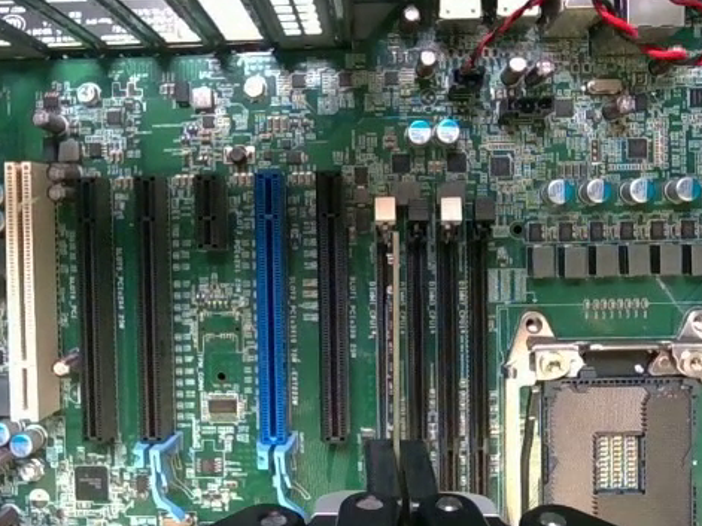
What's the range from the camera to the spot at pixel <680, 449> (millimeters)?
199 millimetres.
What's the range from the camera to the spot at pixel <76, 257> (millimeters)?
200 millimetres.
What's the range from the camera to the spot at pixel <261, 20> (millimeters)?
172 millimetres.
What's the range from the camera to the spot at pixel <261, 316> (millimeters)?
197 millimetres.
What's the range from the camera to the spot at pixel <167, 69> (millimeters)?
201 millimetres.
What's the range from the camera to the spot at pixel <246, 379> (millimeters)?
206 millimetres.
